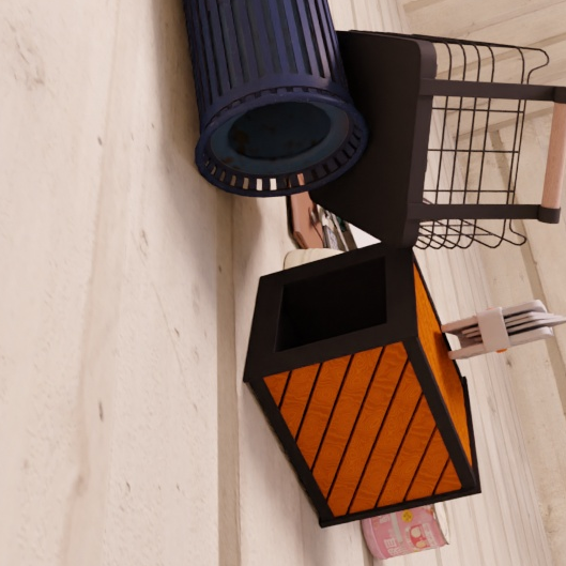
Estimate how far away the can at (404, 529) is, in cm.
97.1
